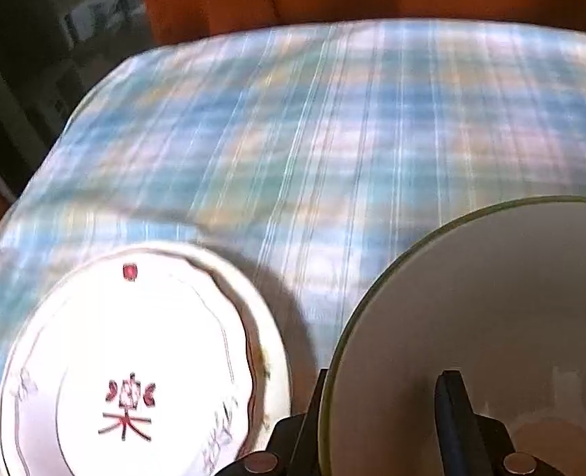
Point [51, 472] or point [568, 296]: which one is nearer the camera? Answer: Point [568, 296].
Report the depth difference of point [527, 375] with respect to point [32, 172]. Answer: Roughly -40.5 inches.
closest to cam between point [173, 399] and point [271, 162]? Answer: Point [173, 399].
